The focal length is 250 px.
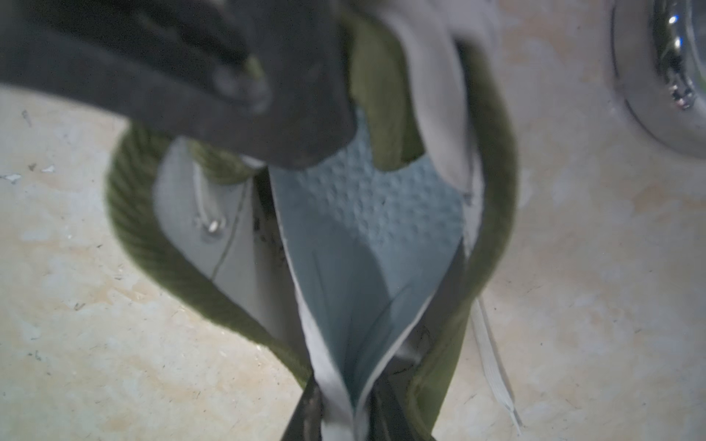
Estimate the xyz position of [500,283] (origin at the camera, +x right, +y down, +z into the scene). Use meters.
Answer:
(0.094, 0.031, 0.155)

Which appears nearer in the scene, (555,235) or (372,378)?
(372,378)

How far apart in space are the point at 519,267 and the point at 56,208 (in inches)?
11.02

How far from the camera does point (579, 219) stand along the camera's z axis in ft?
0.478

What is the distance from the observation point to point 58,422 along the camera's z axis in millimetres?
181

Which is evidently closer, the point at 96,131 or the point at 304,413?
the point at 304,413

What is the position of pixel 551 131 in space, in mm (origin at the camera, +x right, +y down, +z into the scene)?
(111, -51, 135)

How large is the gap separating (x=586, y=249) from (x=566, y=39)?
0.109 metres

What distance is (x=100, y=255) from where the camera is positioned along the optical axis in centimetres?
15.2

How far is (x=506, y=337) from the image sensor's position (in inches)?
6.41

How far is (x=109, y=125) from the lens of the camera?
0.136 metres

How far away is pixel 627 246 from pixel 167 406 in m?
0.319

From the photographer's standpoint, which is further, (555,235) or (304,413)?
(555,235)

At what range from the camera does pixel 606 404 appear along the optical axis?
174mm

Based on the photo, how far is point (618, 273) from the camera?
15.3cm

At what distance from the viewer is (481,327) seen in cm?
16.0

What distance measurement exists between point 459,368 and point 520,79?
6.53 inches

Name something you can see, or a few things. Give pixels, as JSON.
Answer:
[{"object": "folded blue insole", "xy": [367, 236]}]
